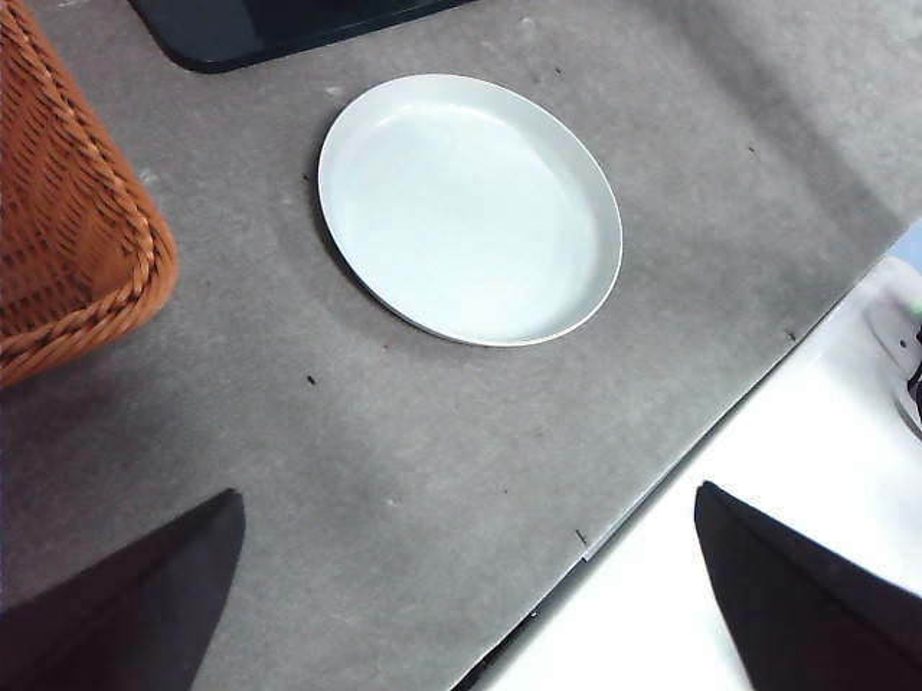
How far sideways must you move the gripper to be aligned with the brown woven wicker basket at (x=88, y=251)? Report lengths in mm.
left: 167 millimetres

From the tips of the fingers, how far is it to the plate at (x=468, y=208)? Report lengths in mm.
around 297 millimetres

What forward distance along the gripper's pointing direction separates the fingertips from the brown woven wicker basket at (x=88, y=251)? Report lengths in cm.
around 17.6 centimetres

